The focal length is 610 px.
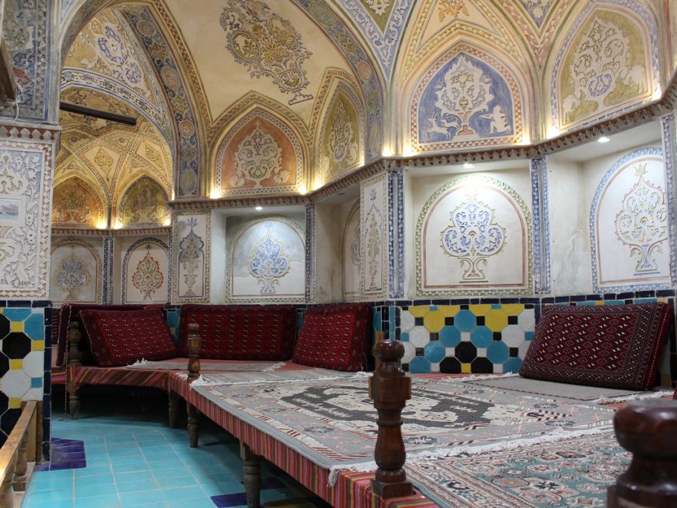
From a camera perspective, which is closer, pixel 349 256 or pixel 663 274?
pixel 663 274

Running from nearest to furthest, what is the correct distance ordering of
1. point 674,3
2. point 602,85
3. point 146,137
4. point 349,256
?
point 674,3, point 602,85, point 349,256, point 146,137

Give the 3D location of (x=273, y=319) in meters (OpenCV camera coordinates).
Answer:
(-0.87, 0.88, 8.25)

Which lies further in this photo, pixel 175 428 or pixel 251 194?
pixel 251 194

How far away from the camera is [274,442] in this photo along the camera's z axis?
330 centimetres

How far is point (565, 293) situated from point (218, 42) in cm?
523

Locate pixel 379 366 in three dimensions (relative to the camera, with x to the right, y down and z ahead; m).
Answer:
(0.15, 0.40, 2.18)

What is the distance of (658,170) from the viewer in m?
5.52

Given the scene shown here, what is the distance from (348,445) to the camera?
116 inches

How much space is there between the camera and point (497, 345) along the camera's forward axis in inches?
249

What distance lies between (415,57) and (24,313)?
4.67 metres

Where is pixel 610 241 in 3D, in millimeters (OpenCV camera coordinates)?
(2675, -124, 6002)

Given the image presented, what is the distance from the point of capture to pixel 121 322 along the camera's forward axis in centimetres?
772

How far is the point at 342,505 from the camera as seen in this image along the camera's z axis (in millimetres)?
2428

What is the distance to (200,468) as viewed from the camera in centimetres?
502

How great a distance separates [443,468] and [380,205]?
4.62 m

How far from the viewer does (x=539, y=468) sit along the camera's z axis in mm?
2487

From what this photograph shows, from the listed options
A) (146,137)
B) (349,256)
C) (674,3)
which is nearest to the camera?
(674,3)

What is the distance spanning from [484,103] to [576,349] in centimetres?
285

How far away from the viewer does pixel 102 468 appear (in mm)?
5000

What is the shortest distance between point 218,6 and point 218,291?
3784mm

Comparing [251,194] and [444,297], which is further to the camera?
[251,194]

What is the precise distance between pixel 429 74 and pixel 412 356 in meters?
3.14
